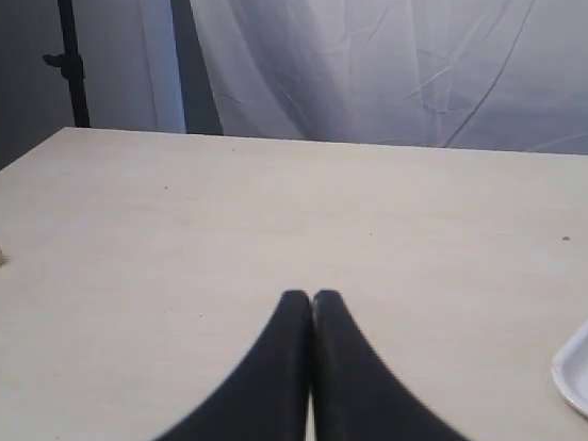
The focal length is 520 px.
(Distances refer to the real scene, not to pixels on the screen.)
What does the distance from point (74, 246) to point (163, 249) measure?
0.08 metres

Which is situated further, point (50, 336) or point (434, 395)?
point (50, 336)

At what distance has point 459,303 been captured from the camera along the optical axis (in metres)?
0.41

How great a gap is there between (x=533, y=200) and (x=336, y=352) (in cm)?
51.5

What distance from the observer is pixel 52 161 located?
0.62m

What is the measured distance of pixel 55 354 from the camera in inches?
14.28

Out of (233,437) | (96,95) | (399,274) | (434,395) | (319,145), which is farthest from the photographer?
(96,95)

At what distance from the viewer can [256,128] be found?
2.720 ft

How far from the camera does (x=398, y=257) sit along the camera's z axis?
45.5 centimetres

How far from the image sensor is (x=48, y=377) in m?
0.35

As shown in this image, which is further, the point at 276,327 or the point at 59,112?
the point at 59,112

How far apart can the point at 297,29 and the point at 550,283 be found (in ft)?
1.56

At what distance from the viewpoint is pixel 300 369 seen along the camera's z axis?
8.7cm

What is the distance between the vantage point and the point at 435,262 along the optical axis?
0.45 meters

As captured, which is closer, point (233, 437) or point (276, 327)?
point (233, 437)

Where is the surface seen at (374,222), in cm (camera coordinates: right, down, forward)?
(7.8, 0.1, 50.4)

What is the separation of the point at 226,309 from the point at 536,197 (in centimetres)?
35.3

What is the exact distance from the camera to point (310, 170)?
598 millimetres

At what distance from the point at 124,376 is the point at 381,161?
0.39 m

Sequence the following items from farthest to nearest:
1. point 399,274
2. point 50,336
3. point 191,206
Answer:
point 191,206
point 399,274
point 50,336

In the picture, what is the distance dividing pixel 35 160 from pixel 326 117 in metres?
0.39

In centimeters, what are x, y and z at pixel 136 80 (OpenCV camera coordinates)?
(-25.7, -23.0, 85.6)

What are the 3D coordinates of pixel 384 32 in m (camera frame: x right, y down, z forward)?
(0.122, -0.255, 0.695)
